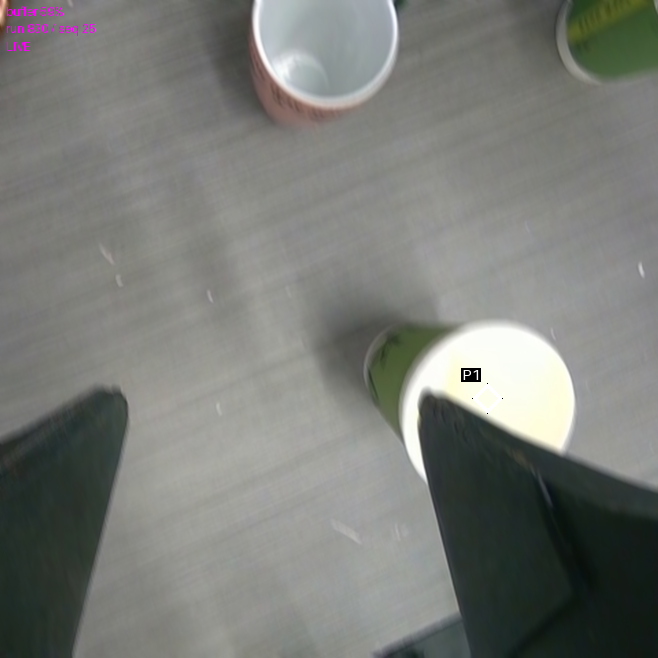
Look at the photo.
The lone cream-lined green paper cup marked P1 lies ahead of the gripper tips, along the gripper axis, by 5.4 cm.
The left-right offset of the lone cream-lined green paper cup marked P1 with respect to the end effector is 9.9 cm right.
